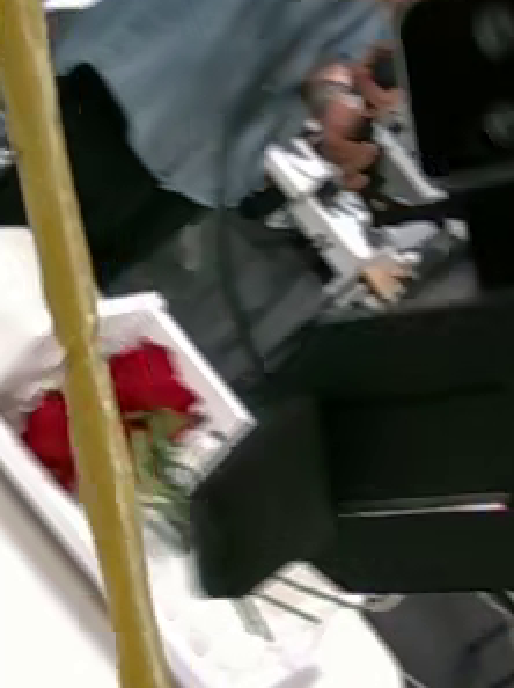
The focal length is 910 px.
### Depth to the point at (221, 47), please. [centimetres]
135.7 centimetres

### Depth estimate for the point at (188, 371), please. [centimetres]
95.2 centimetres

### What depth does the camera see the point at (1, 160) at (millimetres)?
2364 millimetres

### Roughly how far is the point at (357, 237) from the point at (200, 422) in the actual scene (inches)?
81.8 inches

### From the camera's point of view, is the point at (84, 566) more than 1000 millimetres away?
no

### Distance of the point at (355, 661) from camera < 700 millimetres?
no

